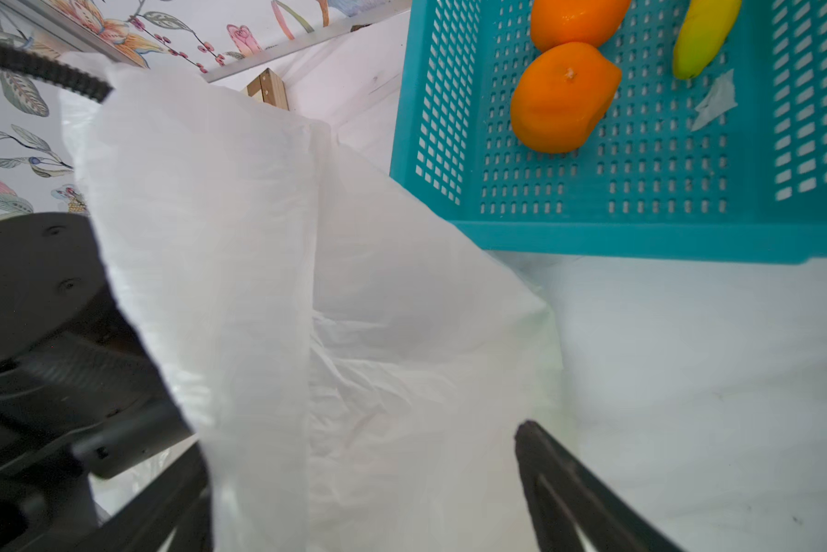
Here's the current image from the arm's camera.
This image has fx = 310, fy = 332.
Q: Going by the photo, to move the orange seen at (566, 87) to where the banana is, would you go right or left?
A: right
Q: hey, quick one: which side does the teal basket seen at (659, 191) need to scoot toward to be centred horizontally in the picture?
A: left
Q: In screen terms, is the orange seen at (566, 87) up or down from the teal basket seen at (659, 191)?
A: up
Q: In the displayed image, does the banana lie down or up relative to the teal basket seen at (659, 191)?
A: up
